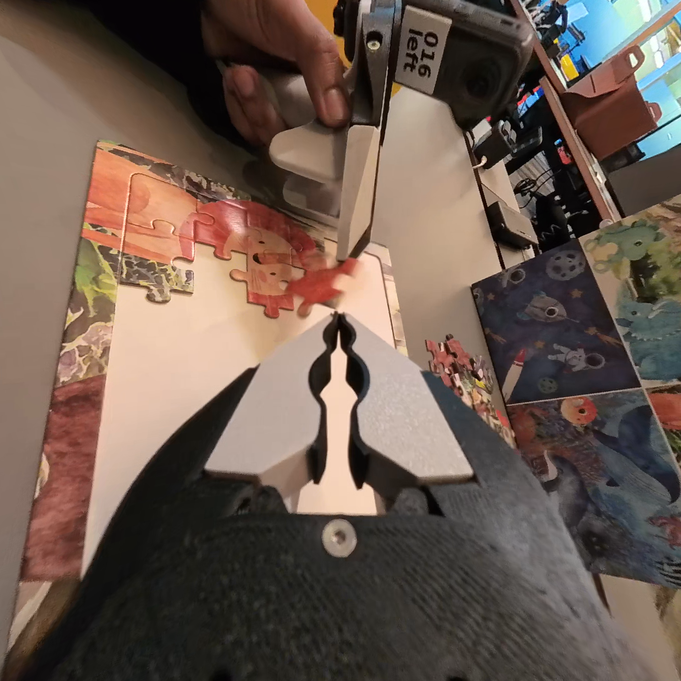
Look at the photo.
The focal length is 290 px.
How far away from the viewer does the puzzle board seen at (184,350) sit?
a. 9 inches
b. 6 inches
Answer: b.
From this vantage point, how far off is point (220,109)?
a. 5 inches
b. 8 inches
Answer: b.
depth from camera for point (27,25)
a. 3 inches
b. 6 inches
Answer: b.
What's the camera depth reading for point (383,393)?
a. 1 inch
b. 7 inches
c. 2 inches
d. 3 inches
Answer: d.
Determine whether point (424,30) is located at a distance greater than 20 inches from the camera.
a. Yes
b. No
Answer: b.
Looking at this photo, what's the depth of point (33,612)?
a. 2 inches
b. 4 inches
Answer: b.
